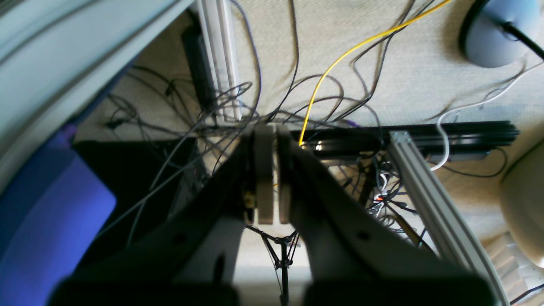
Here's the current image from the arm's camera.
Is pixel (158, 79) less than 300 millimeters out from the lens? Return a boolean.
False
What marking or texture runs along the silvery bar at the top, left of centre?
Lengthwise grooves or lines
Pixel (502, 176) — depth in millimeters?
944 millimeters or so.
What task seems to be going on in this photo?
Unclear; perhaps handling or sorting cables
How far into the scene is the aluminium rail @ (429, 191), counting from the camera in millimeters?
I'd say 597 millimeters.
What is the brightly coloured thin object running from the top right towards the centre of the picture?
A yellow wire or cable
